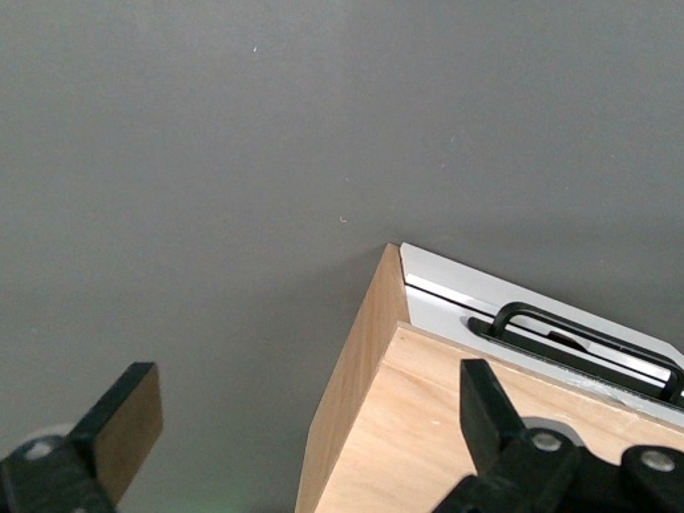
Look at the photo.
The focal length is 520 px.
* **sideways offset of the handle @ (595,335) from fingertips (cm):** right: 21
* **gripper advance to level with the handle @ (595,335) (cm):** 25
